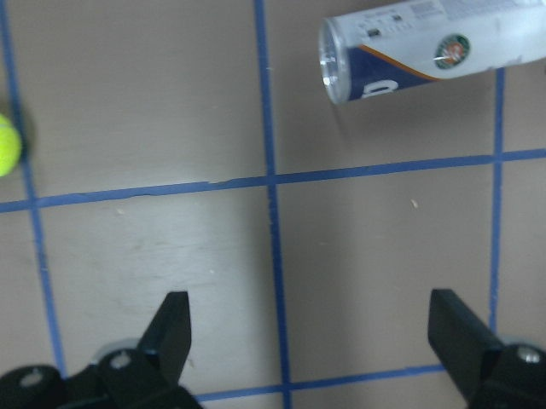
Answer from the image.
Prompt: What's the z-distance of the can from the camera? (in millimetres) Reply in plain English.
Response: Somewhere near 317 millimeters.

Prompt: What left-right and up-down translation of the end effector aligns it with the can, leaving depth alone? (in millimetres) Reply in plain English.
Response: Move the gripper 79 millimeters right and 127 millimeters up.

